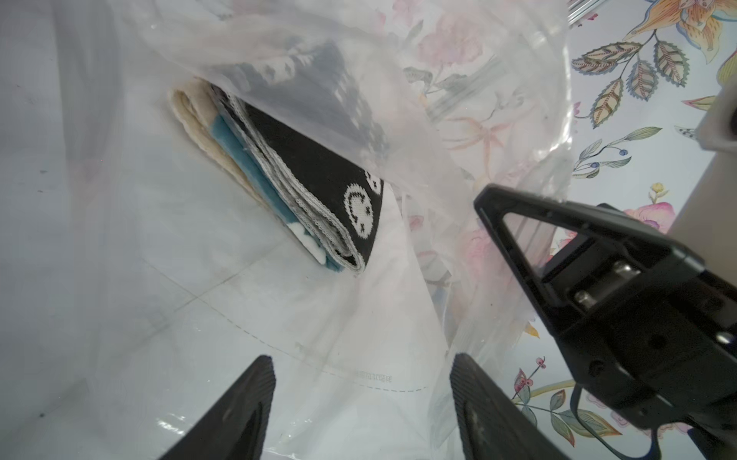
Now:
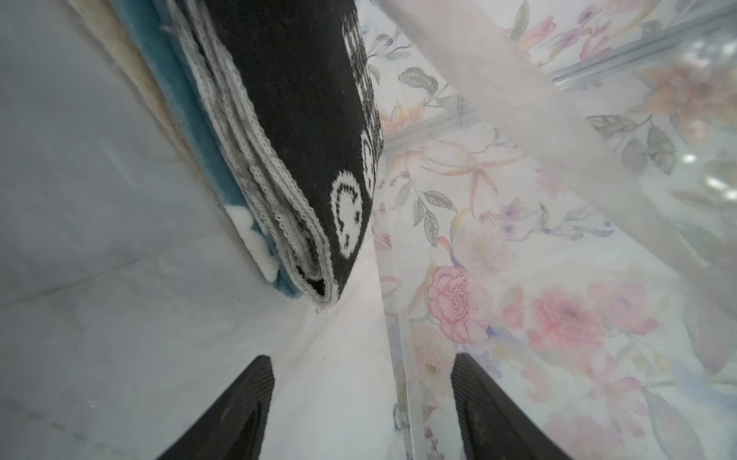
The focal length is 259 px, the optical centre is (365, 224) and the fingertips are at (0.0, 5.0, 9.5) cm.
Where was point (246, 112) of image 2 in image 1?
[287, 174]
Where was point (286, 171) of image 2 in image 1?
[314, 197]
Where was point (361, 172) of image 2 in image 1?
[365, 179]
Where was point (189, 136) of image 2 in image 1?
[261, 192]
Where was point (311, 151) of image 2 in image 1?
[326, 181]
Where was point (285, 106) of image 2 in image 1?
[305, 163]
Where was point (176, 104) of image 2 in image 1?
[253, 178]
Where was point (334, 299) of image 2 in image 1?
[363, 266]
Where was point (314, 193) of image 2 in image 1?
[332, 204]
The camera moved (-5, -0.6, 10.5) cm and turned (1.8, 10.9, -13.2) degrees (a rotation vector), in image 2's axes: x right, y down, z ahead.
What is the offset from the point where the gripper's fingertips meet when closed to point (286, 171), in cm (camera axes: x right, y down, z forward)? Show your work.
Same point in image 1: (314, 197)
Lens distortion: small, but non-square pixels can throw off triangulation
Estimated depth ≈ 13.6 cm
Right of the camera ≈ -4.1 cm
Down from the camera ≈ -2.6 cm
Offset = (right, down, depth) − fingertips = (-4.1, -2.6, 13.6) − (0.0, 5.0, 9.5) = (-4.1, -7.6, 4.1) cm
Would closing now pinch that exact spot? no
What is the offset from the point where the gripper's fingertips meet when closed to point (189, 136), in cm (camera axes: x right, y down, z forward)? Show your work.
Same point in image 1: (261, 192)
Lens distortion: small
With the camera's turn undone = (261, 192) rotated by (-1.8, -10.9, 13.2) degrees = (210, 166)
Parallax in y = 166 − 136 = 30 px
Pixels from centre = 166 − 224 = -58 px
Depth = (focal length × move down − pixels from centre × move ahead) ÷ parallax = (259 × (-0.6) − (-58) × 10.5) ÷ 30 = (-155.4 − (-609)) ÷ 30 = 453.6 ÷ 30 = 15.1 cm
Right of the camera ≈ -10.3 cm
Down from the camera ≈ -4.8 cm
Offset = (right, down, depth) − fingertips = (-10.3, -4.8, 15.1) − (0.0, 5.0, 9.5) = (-10.3, -9.8, 5.6) cm
Would closing now pinch that exact spot? no
